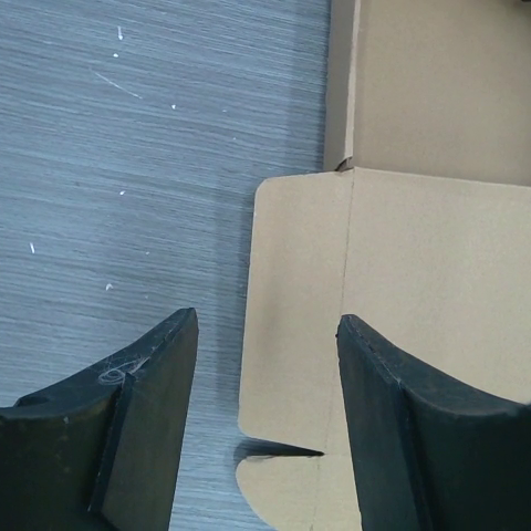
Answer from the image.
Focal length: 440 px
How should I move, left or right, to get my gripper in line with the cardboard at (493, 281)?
right

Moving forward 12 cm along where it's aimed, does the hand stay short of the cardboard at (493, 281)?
no

